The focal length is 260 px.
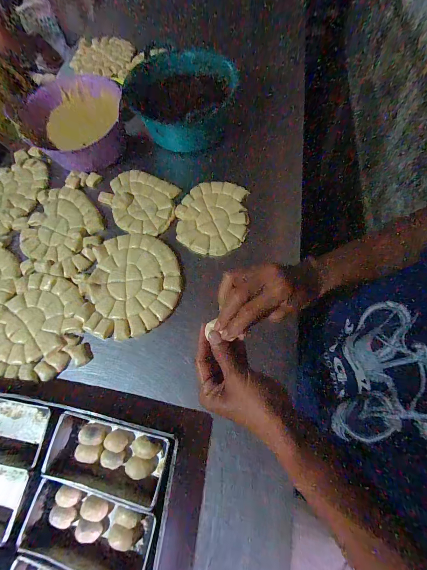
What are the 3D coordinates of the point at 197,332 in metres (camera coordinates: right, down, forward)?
(-0.035, 0.097, 0.527)

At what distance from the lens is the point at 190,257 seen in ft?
1.959

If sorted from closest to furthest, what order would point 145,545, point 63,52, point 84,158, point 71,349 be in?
point 145,545 → point 71,349 → point 84,158 → point 63,52

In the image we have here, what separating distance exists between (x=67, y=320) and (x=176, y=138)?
521 mm

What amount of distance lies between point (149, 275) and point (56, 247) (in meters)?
0.245

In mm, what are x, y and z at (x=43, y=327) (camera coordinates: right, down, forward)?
(-363, 89, 548)

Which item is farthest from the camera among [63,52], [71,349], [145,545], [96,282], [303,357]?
[63,52]

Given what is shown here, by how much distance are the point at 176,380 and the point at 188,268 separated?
238mm

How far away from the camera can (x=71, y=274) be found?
0.587 m

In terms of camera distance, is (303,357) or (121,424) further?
(121,424)

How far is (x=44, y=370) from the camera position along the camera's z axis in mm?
516

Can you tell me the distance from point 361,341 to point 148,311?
0.395 metres

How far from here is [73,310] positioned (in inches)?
21.86

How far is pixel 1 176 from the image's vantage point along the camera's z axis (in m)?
0.712

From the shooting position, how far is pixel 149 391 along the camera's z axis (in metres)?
0.502

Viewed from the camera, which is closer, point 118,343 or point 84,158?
point 118,343

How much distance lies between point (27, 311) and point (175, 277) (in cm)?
33.2

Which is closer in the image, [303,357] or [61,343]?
[303,357]

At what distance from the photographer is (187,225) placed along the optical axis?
0.620 metres

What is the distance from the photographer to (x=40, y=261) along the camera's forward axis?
60.5 centimetres

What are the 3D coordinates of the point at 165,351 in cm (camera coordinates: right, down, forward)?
(-9.9, 13.5, 52.5)

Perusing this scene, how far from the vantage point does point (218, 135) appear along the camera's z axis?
25.56 inches

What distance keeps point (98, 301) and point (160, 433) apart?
298mm
